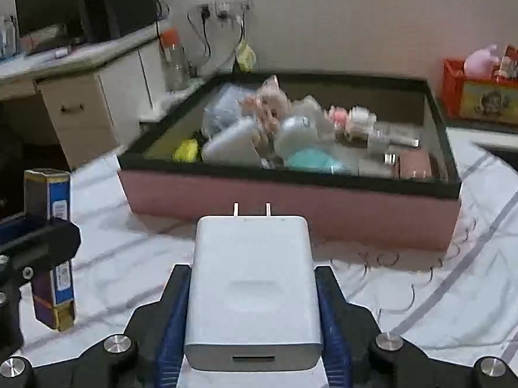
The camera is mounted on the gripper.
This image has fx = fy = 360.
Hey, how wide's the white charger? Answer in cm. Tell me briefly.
The physical width of the white charger comes out to 3.6 centimetres.
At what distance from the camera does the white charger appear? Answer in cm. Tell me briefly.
The white charger appears at a camera distance of 10.3 centimetres.
